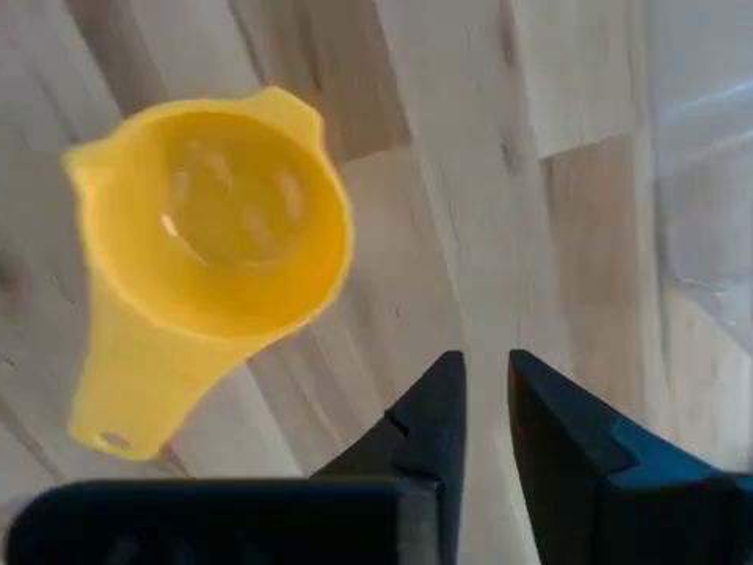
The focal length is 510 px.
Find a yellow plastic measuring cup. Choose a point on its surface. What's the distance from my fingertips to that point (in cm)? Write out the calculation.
Where the fingertips would meet: at (493, 371), depth ~ 10.9 cm
Yellow plastic measuring cup: at (217, 229), depth ~ 17.6 cm
Ahead = object depth - fingertip depth = 17.6 - 10.9 = 6.7 cm
Right of the fingertips ~ -8.9 cm
Down from the fingertips ~ -3.8 cm
Distance = sqrt(ahead**2 + right**2 + down**2) = sqrt(6.7**2 + (-8.9)**2 + (-3.8)**2) = 11.8 cm
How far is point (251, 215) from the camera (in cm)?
17.7
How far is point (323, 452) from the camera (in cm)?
22.7
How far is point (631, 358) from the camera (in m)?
0.24
